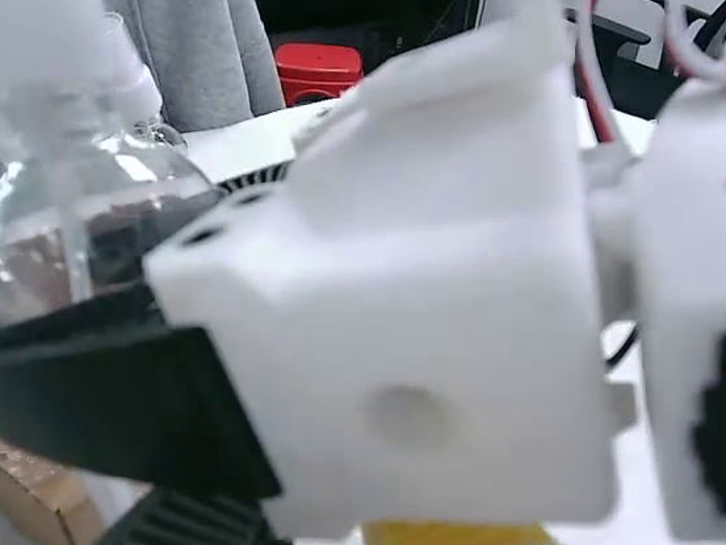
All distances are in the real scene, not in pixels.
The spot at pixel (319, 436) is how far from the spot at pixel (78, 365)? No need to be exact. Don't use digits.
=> Three centimetres.
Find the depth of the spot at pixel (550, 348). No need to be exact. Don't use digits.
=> Seven centimetres.
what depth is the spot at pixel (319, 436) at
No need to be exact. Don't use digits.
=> Eight centimetres.
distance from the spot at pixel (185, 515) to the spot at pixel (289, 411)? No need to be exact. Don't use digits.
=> Two centimetres.
